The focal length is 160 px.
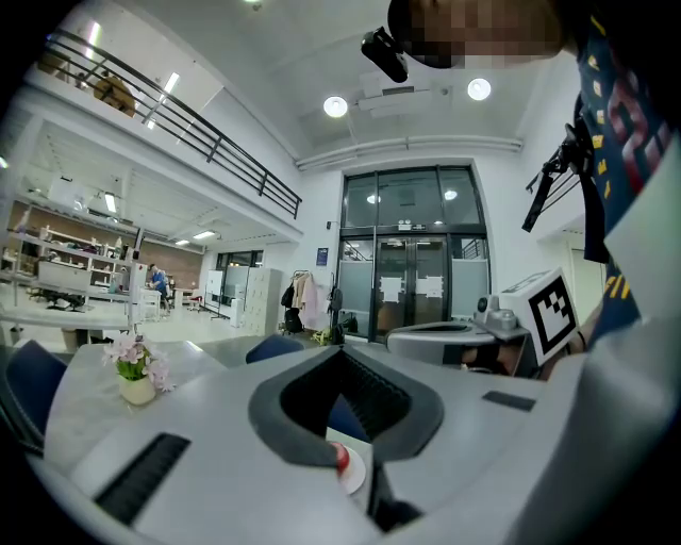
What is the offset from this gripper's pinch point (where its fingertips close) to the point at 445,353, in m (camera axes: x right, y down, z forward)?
(0.085, 0.021, 0.008)

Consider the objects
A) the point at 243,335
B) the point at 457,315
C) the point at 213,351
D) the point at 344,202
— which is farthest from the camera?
the point at 344,202

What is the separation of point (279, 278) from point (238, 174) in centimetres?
279.3

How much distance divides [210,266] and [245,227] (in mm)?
3196

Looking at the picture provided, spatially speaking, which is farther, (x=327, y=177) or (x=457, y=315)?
(x=327, y=177)

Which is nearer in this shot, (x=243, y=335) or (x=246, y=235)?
(x=243, y=335)

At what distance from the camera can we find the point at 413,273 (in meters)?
3.556

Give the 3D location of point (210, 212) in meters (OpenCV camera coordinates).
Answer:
(-2.980, -1.318, 2.958)

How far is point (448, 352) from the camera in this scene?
4.60 inches

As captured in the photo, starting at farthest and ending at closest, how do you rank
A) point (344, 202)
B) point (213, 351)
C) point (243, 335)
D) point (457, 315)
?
point (344, 202) > point (243, 335) > point (457, 315) > point (213, 351)

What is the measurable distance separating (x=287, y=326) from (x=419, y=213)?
13.569 ft

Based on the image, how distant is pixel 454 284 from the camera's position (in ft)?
10.458

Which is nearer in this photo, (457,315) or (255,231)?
(457,315)

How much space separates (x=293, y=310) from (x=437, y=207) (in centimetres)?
434.3

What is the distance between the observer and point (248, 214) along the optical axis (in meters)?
2.838

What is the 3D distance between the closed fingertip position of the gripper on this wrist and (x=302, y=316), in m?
3.719

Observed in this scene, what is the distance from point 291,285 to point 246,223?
1.825m

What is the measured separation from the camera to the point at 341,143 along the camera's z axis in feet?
13.461

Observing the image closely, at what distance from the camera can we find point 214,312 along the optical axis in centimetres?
494.2

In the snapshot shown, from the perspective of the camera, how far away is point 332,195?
4.294 m

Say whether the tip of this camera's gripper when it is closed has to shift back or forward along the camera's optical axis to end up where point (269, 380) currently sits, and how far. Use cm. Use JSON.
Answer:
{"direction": "back", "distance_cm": 5.2}

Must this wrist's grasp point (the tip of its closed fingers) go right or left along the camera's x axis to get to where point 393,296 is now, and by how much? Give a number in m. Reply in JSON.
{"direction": "right", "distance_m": 1.225}

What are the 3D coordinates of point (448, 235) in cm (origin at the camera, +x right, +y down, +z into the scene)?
(255.7, -81.1, 334.6)

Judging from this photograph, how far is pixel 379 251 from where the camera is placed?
12.825 feet

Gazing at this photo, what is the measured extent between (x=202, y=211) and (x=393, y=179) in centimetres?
492.3

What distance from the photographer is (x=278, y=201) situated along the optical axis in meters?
3.844

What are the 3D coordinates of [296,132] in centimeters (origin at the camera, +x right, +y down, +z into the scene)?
(-127.3, -396.3, 369.7)
